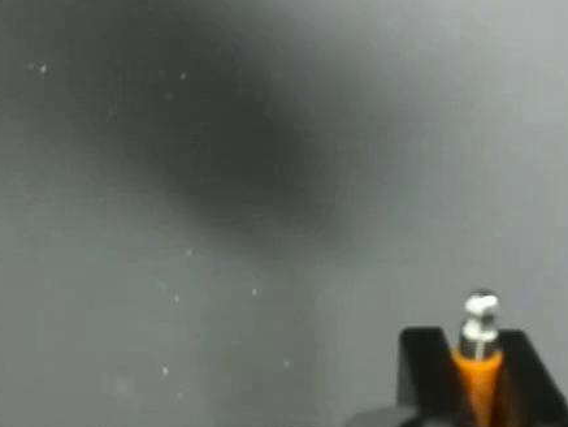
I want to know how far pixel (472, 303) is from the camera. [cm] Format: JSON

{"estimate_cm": 15.5}

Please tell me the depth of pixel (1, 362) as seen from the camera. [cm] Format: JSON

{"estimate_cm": 22.8}

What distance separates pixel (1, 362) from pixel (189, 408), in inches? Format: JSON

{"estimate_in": 1.8}

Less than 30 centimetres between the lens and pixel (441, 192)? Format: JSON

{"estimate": true}

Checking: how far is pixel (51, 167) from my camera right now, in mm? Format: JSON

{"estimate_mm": 212}

